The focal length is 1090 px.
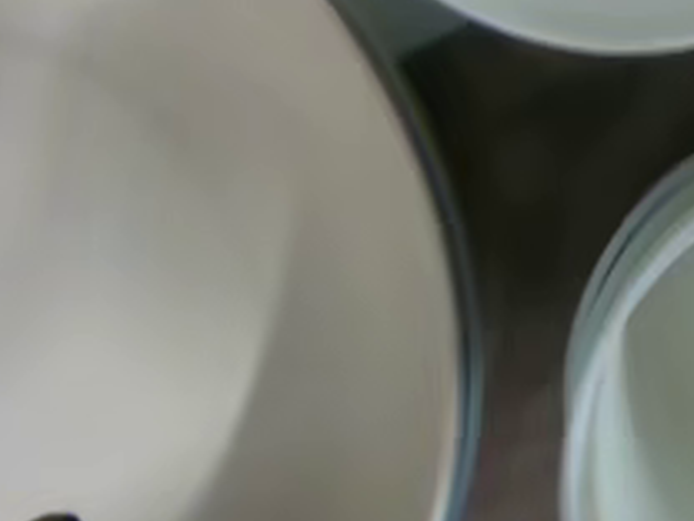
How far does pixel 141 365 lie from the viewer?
0.243 metres

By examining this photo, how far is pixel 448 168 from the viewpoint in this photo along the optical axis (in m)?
0.247

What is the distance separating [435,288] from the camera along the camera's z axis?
184 millimetres

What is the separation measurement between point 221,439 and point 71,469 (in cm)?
3.2

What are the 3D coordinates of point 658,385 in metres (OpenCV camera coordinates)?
(0.067, 0.028, 0.231)

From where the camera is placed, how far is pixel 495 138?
24.3 cm

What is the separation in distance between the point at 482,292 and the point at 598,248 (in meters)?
0.029

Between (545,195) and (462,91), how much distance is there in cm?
3.0

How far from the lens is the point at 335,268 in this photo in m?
0.218

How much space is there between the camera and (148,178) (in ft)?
0.772

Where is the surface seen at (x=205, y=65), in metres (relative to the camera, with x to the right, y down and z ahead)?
(-0.026, -0.038, 0.219)

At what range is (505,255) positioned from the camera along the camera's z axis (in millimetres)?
247

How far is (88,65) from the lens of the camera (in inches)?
9.10

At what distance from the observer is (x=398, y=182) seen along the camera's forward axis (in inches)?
7.34

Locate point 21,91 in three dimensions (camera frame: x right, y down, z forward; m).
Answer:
(-0.062, -0.034, 0.236)
